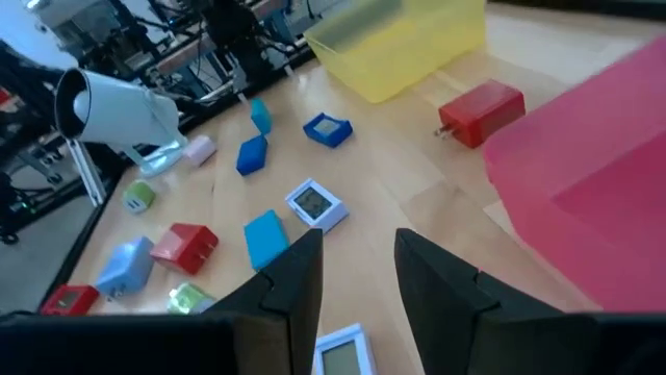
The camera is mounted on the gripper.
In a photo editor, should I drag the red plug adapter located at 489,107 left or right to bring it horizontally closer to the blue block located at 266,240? left
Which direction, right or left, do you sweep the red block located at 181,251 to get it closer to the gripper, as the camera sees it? right
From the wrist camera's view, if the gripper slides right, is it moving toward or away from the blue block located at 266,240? away from
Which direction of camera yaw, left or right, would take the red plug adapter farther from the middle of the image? left
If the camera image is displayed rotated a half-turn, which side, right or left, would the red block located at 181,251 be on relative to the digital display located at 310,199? right
